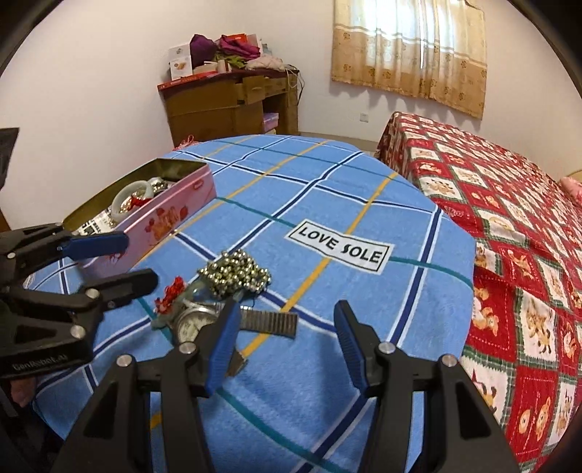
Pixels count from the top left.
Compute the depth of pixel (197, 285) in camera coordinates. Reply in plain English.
Roughly 153mm.
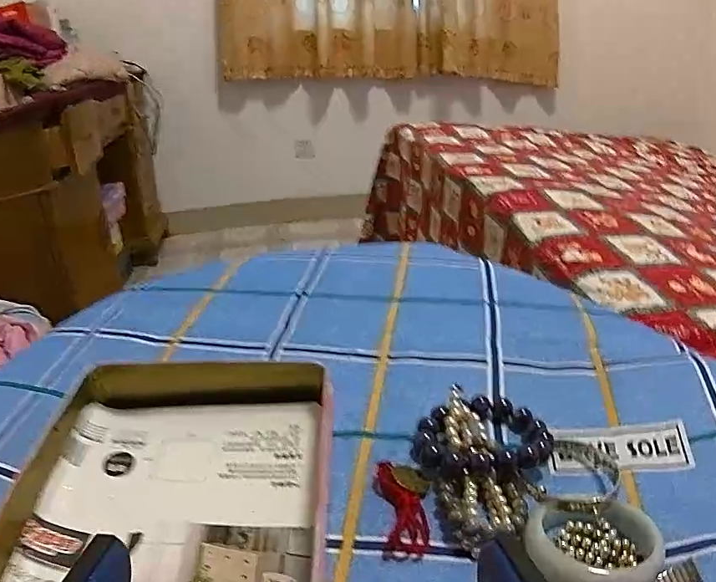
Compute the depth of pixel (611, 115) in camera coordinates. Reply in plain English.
Roughly 2309mm.
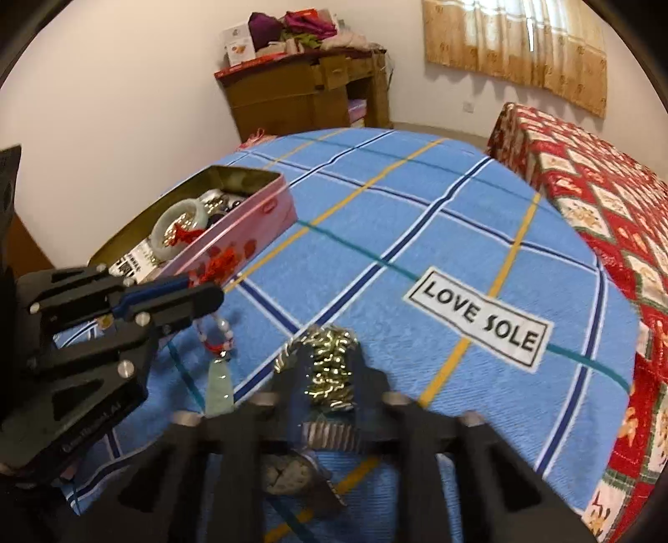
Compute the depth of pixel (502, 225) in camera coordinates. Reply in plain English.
Roughly 174mm.
